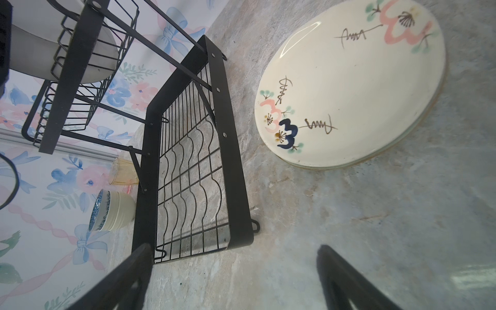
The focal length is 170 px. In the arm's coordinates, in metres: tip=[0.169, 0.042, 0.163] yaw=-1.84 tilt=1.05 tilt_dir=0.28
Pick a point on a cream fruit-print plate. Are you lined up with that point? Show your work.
Cream fruit-print plate: pixel (350, 83)
Where the gripper would land if it went straight down: (321, 237)
Gap right in the image: about 0.066 m
Gap up in the image: about 0.160 m
Image right, in the arm's axes = (cos(yaw), sin(yaw)) = (cos(-1.84), sin(-1.84)) = (-0.266, -0.964)
Image up, in the arm's axes = (-sin(yaw), cos(yaw)) = (0.964, -0.266)
Move = gap right * image right + gap up * image up = 0.066 * (-0.266, -0.964) + 0.160 * (0.964, -0.266) = (0.137, -0.106) m
Target = tip + move = (0.169, 0.042) + (0.137, -0.106) = (0.306, -0.064) m
Length of the move = sqrt(0.137^2 + (-0.106)^2) = 0.173 m
Lined up (within 0.02 m)? 0.173 >= 0.02, so no
